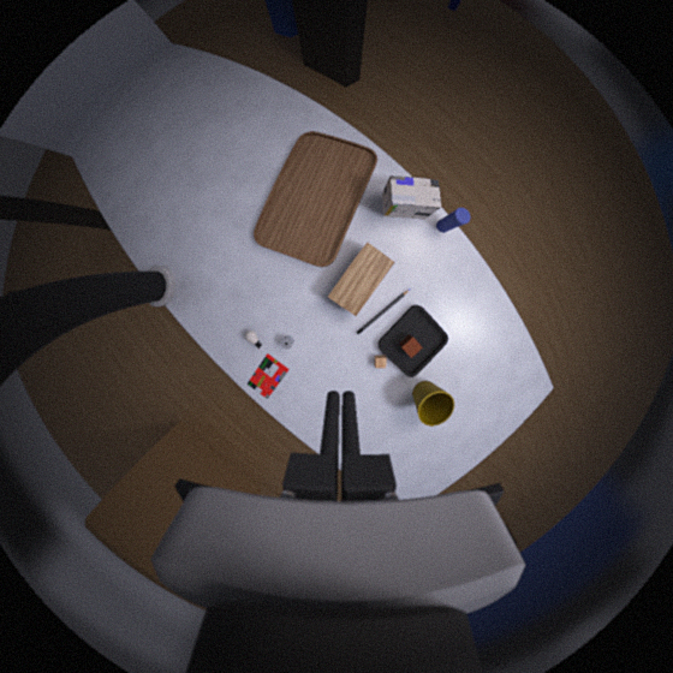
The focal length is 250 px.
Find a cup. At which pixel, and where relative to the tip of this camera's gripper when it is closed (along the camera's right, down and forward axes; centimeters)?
(434, 404), offset (19.5, 9.4, 29.9)

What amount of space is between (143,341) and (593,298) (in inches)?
131.69

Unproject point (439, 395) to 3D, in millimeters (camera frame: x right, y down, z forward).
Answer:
(206, 119, 454)

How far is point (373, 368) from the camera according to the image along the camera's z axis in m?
0.469

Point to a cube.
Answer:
(410, 345)

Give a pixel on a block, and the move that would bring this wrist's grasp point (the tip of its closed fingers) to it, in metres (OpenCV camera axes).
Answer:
[361,279], offset (0.037, -0.135, 0.229)

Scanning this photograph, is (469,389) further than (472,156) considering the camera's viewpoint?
No

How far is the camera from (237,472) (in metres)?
1.458

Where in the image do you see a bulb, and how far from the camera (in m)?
[252,338], 0.439 m

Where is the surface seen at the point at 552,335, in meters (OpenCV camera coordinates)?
(1.491, -0.004, 1.239)

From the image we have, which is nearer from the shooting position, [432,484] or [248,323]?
[248,323]

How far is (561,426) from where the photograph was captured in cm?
140.3

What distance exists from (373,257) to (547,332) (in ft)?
5.306

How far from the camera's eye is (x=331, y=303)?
0.443 m

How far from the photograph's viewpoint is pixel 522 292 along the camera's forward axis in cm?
118.8

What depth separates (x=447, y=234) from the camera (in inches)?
16.16

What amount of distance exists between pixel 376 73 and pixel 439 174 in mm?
853

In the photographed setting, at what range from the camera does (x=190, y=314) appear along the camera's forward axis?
1.480 feet

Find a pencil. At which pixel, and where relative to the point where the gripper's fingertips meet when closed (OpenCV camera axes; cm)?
(381, 313), offset (7.9, -8.6, 28.0)

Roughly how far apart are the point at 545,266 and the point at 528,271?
0.177m

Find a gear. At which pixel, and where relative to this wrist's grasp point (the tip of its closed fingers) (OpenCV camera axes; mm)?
(287,343), offset (-90, -31, 278)

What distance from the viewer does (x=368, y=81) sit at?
0.918 meters

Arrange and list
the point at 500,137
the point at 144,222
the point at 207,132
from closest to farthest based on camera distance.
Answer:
the point at 207,132 → the point at 144,222 → the point at 500,137
